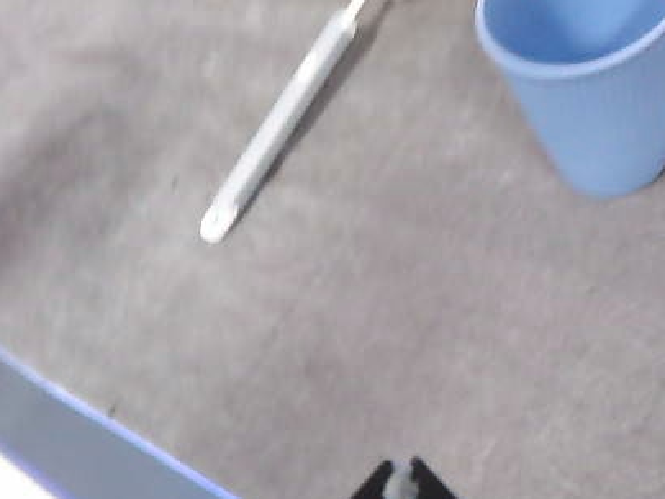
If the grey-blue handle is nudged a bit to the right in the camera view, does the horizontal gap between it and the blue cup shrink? yes
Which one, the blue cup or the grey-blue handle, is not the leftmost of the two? the blue cup
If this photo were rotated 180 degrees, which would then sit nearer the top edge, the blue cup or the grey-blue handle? the grey-blue handle
